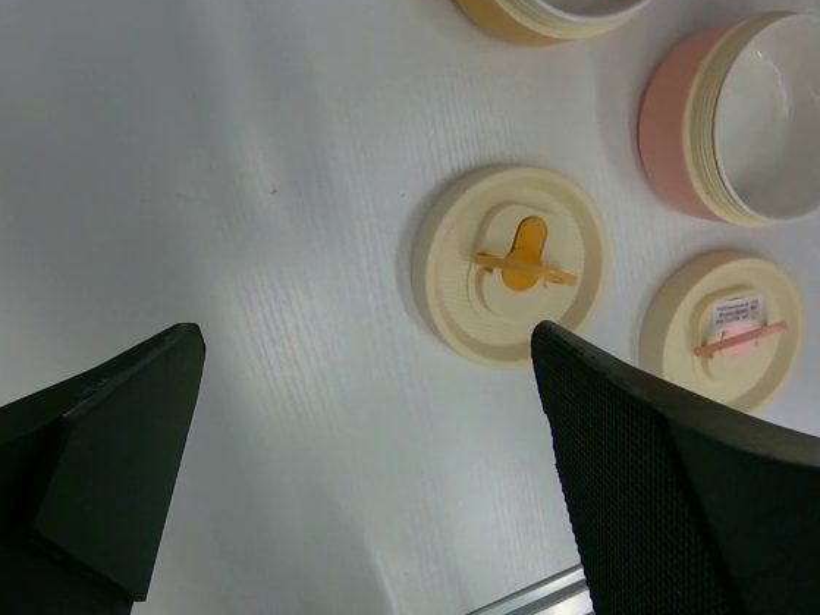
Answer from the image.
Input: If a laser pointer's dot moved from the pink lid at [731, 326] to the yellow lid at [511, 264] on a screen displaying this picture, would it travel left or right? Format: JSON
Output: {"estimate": "left"}
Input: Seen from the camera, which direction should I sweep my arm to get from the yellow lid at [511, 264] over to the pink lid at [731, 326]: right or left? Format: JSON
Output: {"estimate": "right"}
